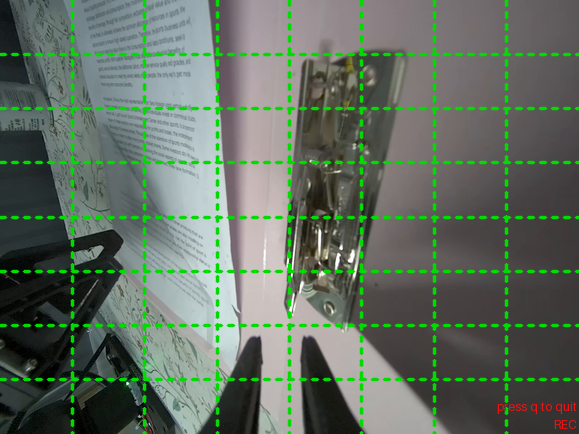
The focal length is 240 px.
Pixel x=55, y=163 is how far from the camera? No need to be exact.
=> In this image, the depth of pixel x=55, y=163 is roughly 384 millimetres.
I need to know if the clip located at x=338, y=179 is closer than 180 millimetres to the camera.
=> yes
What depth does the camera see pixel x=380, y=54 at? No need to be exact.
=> The depth at pixel x=380, y=54 is 75 millimetres.
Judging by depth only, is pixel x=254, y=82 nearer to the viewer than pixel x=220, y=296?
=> yes
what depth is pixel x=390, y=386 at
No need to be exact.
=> Relative to the camera, pixel x=390, y=386 sits at a depth of 108 millimetres.
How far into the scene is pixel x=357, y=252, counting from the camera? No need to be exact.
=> In this image, the depth of pixel x=357, y=252 is roughly 99 millimetres.
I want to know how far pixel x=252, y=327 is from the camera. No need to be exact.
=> Measured from the camera, pixel x=252, y=327 is 159 millimetres away.
